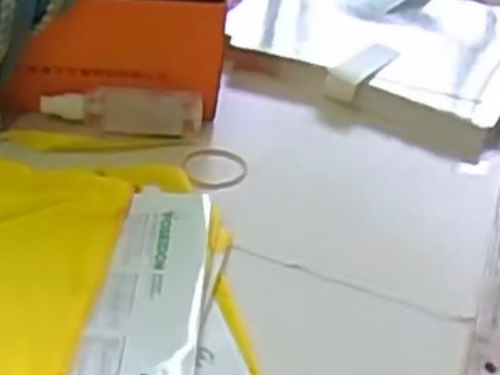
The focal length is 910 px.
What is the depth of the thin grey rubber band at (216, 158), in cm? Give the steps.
Edge pixels: (183, 168), (248, 168)
Physical span ≈ 5.6 cm
Span in the image = 248 − 183 = 65 px
Depth = focal length × physical span ÷ span in the image = 910 × 5.6 ÷ 65 = 78.4 cm
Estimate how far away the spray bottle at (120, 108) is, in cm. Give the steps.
Edge pixels: (39, 104), (202, 117)
Physical span ≈ 14.2 cm
Span in the image = √((202 − 39)² + (117 − 104)²) = 164 px
Depth = focal length × physical span ÷ span in the image = 910 × 14.2 ÷ 164 = 78.8 cm
